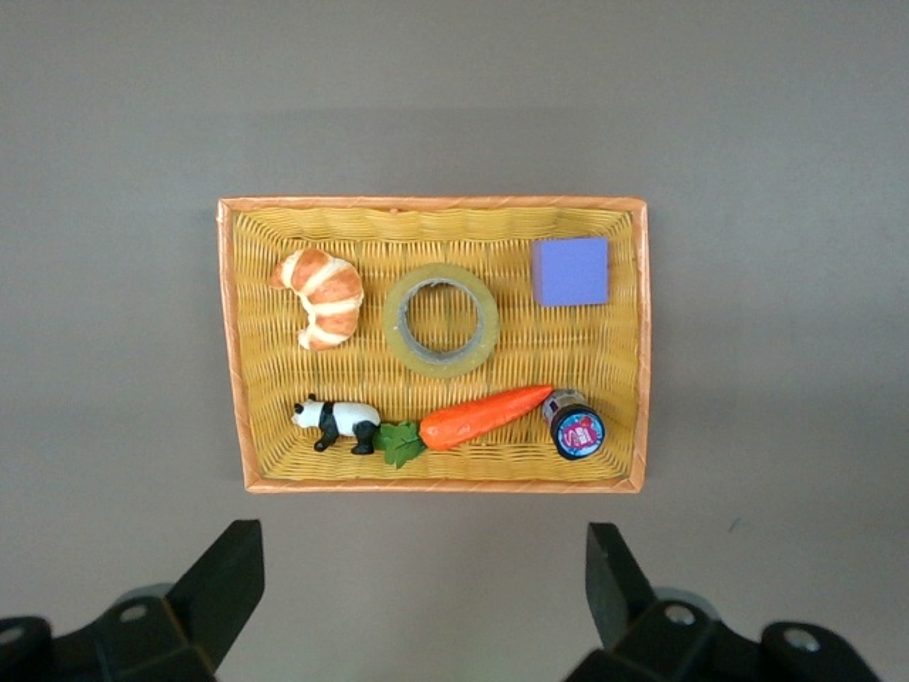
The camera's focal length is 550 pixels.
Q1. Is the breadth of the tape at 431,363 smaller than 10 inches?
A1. yes

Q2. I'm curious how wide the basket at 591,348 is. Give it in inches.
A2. Around 11.0 inches, I'd say.

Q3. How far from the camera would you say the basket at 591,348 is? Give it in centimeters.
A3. The depth is 57.9 centimeters.

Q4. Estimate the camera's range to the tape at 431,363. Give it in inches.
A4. That's 21.4 inches.

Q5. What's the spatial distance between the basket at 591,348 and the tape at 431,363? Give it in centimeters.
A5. I'd say 17.1 centimeters.

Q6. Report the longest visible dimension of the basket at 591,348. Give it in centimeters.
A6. Estimated 39.9 centimeters.

